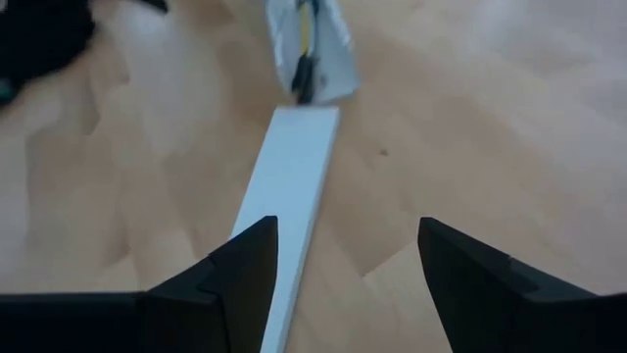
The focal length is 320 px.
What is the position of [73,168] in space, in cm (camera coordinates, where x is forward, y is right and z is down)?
(29.5, -22.6, -0.9)

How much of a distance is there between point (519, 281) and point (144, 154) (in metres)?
0.29

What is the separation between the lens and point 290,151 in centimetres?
23.0

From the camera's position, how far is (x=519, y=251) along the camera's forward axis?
16.6 cm

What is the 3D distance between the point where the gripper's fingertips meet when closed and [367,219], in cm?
9.0

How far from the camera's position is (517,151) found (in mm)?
191

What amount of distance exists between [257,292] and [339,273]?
0.11 m

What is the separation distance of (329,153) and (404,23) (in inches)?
5.49

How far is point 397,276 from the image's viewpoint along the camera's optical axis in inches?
6.93

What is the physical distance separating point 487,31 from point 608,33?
0.07 m

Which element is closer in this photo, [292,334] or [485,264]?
[485,264]

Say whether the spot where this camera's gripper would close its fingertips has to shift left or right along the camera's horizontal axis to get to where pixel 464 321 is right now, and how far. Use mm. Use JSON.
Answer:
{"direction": "right", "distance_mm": 26}

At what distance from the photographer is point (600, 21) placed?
219 mm

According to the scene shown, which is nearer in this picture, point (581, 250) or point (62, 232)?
point (581, 250)

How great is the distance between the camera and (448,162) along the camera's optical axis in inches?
7.87

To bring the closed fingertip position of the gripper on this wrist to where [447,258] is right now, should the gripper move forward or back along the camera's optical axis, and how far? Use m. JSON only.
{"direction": "back", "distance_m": 0.024}

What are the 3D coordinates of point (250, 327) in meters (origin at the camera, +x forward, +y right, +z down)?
(0.077, -0.016, 0.036)

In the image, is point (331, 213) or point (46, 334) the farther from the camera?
point (331, 213)

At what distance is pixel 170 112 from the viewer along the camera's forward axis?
0.30 m

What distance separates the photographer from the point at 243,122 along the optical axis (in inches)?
10.40

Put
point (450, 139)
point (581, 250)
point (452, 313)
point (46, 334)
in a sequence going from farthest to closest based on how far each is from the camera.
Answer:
1. point (450, 139)
2. point (581, 250)
3. point (452, 313)
4. point (46, 334)

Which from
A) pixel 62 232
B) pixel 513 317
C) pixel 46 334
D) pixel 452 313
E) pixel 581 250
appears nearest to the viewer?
pixel 46 334

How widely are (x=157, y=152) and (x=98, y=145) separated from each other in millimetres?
76

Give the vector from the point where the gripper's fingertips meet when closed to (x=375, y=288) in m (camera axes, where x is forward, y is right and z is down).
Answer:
(0.067, 0.023, 0.043)

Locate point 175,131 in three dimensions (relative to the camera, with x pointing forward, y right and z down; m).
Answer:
(0.281, -0.124, -0.041)

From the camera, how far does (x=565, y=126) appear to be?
0.19 m

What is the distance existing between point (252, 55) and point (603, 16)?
274 mm
